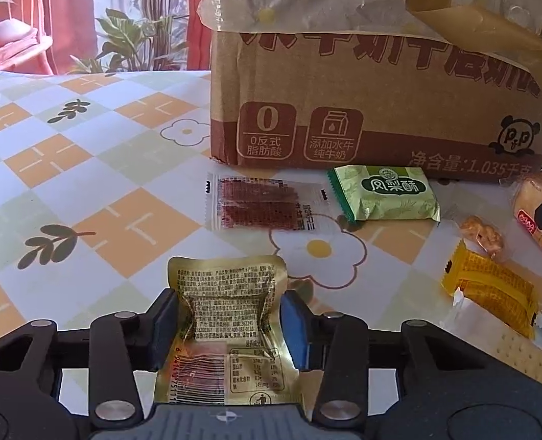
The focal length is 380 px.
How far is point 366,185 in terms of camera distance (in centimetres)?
23.9

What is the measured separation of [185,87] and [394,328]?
0.961 ft

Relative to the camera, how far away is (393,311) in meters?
0.19

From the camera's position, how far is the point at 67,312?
0.538 feet

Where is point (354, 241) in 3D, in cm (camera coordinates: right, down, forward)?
(4.9, 1.3, 22.3)

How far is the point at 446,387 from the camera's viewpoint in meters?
0.07

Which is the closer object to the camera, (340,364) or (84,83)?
(340,364)

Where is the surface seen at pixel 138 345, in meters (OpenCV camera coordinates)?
(-0.034, 0.033, 0.091)

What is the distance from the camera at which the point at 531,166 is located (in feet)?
0.90

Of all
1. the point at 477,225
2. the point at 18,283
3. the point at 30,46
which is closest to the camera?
the point at 18,283

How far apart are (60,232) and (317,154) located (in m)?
0.17

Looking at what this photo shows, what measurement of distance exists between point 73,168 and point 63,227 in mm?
62

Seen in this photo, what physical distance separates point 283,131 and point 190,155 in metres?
0.07

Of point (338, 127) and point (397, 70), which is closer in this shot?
point (397, 70)

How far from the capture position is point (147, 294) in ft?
0.59

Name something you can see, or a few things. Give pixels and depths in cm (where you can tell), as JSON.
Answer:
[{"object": "cracker pack", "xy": [526, 353], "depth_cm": 15.1}, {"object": "checked flower tablecloth", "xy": [30, 179], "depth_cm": 23.0}, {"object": "red clear packet", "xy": [260, 203]}, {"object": "box", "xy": [378, 16], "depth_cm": 18.7}, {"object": "gold foil snack packet", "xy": [227, 302], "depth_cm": 15.2}, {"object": "green pastry pack", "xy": [385, 192], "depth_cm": 23.4}]

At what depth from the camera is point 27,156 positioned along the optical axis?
250 mm

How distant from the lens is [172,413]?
0.06 metres
